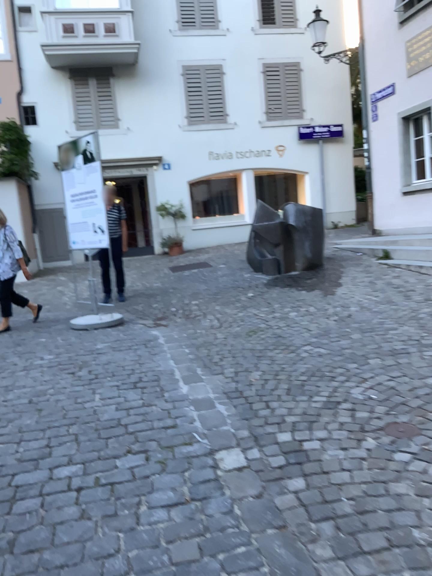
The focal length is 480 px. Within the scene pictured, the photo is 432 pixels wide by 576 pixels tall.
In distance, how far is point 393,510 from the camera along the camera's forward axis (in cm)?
191

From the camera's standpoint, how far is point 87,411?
3197 millimetres

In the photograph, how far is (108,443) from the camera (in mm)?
2736

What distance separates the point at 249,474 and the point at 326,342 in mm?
2121

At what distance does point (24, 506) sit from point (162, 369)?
1864 mm

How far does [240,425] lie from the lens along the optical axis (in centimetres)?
283

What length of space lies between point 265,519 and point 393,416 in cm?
110

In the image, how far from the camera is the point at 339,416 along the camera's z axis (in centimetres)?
277

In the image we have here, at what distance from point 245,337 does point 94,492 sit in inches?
103

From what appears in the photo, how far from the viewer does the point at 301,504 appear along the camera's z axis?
203cm

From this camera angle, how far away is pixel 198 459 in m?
2.50

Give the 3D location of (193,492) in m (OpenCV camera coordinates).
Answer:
(-0.10, 0.96, 2.20)

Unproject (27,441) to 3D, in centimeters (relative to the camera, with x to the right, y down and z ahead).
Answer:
(-111, 94, 285)

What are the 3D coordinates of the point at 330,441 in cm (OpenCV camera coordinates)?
(60, 83, 250)

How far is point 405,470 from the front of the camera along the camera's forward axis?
2.16m

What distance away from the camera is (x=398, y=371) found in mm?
3332

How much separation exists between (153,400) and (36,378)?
125cm
